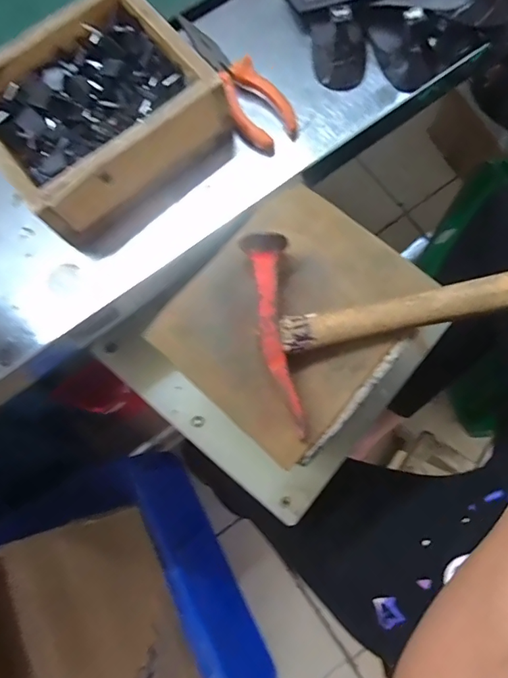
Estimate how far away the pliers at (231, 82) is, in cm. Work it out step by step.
Edge pixels: (181, 15), (271, 154)
Actual size across the view ≈ 15.5 cm
Size in pixels = √((271 − 181)² + (154 − 15)²) = 166 px
Focal length ≈ 460 px
Distance from the camera = focal length × actual size / size in pixels = 460 × 15.5 / 166 = 43.0 cm
